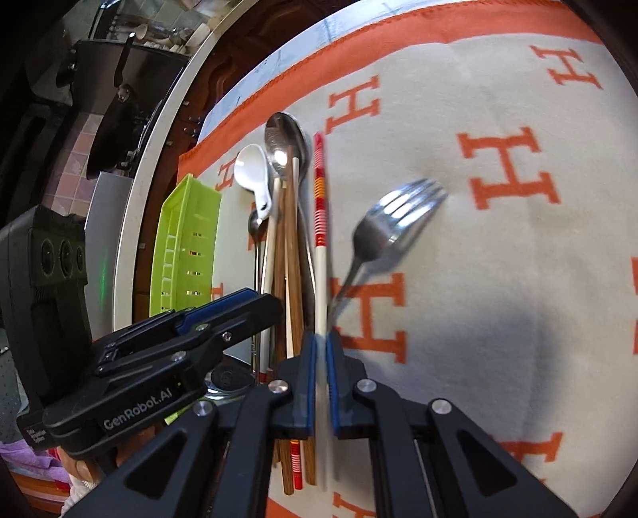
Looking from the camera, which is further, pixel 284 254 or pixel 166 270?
pixel 166 270

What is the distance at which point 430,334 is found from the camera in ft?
0.333

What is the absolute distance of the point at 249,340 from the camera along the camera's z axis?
0.178 m

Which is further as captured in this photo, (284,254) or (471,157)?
(284,254)

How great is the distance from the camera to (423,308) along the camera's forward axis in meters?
0.105

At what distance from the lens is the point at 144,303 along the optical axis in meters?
0.377

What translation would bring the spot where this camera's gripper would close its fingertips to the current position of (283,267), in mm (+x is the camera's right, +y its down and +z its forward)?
(-23, -40, 14)

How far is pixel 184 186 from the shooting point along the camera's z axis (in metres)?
0.238

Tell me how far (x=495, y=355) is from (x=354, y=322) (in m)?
0.074

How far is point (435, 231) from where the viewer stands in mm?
105

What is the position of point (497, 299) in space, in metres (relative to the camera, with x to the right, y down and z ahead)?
(0.075, 0.011, 0.084)

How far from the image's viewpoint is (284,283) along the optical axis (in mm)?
142

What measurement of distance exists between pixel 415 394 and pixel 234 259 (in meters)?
0.181

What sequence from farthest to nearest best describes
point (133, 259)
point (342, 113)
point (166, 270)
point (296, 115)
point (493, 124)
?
point (133, 259) > point (166, 270) > point (296, 115) > point (342, 113) > point (493, 124)

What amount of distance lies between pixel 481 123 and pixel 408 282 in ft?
0.314

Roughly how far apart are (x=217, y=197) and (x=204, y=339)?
0.669 feet

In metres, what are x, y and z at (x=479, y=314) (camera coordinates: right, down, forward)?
(0.069, 0.017, 0.088)

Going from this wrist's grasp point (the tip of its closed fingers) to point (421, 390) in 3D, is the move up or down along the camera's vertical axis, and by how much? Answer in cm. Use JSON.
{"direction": "down", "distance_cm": 1.9}

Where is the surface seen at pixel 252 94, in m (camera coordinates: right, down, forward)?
(-0.090, -0.237, 0.250)

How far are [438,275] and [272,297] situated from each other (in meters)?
0.084

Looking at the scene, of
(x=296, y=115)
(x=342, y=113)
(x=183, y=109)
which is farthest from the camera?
(x=183, y=109)

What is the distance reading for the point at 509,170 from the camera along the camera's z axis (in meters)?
0.081

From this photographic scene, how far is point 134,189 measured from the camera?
1.134 ft

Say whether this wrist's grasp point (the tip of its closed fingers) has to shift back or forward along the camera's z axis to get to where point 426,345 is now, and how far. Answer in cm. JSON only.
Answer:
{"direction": "back", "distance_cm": 2.7}

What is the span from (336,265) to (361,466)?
123 mm

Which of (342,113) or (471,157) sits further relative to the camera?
(342,113)

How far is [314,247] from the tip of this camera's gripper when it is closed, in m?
0.057
